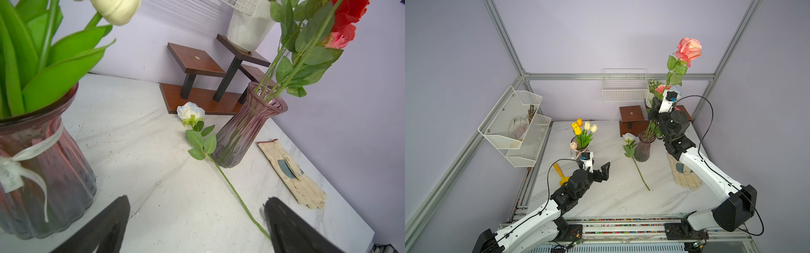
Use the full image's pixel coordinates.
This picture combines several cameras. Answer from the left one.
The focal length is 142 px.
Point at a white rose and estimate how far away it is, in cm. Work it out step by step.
Pixel: (190, 111)
Opposite edges: (181, 119), (200, 107)
Apparent size = sqrt((200 - 181)**2 + (119 - 107)**2) = 22 px
Physical size ~ 7.3 cm
Distance = focal length * physical size / apparent size = 142 * 7.3 / 22 = 47.1 cm
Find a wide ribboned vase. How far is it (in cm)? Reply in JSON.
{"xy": [43, 175], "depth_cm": 13.8}
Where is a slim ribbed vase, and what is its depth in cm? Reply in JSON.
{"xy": [245, 131], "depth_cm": 34.0}
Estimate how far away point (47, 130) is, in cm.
12.4
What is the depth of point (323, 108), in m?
0.598
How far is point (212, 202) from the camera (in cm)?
33.1
